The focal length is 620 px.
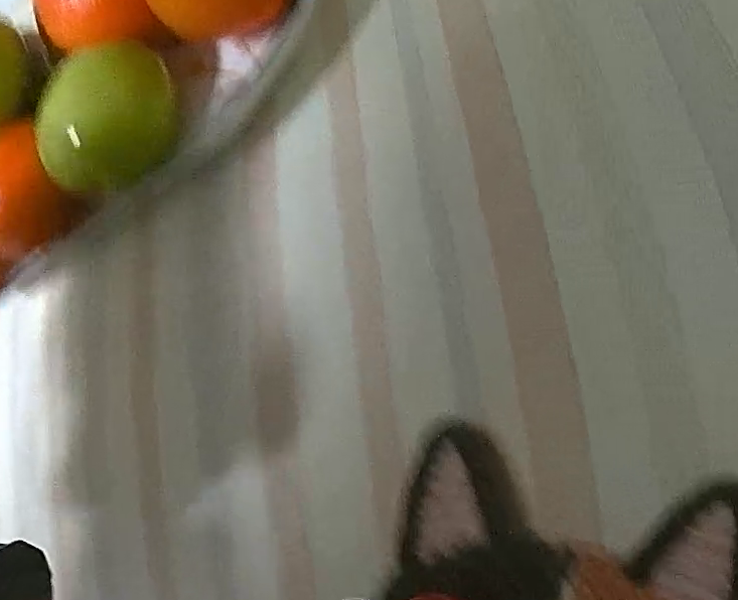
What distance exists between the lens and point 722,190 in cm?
12.3

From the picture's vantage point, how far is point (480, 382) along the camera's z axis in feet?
0.468

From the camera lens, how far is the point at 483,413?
0.140 metres

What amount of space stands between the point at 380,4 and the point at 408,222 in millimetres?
88

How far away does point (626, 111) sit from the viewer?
0.459 feet

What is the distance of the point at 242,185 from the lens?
20.7 cm

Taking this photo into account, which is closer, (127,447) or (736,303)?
(736,303)

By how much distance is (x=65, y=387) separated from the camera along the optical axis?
0.806ft

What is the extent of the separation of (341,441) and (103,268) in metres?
0.146

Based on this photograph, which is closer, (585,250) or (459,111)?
(585,250)

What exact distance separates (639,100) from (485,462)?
9.7 cm

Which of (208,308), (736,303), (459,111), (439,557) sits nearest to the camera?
(736,303)

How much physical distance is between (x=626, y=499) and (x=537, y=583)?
1.09 inches

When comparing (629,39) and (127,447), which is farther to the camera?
(127,447)

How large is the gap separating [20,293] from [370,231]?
221mm

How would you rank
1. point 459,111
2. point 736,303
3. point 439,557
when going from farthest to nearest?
1. point 459,111
2. point 439,557
3. point 736,303

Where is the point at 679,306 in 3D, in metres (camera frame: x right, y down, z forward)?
(0.065, -0.001, 0.122)

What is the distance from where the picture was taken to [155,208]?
233mm

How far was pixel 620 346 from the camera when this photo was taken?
0.127m

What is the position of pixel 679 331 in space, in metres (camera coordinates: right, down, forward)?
(0.065, 0.004, 0.121)

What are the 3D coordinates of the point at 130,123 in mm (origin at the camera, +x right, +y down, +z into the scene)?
(-79, -63, 193)

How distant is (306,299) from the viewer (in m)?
0.178

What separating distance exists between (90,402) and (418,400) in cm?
14.9
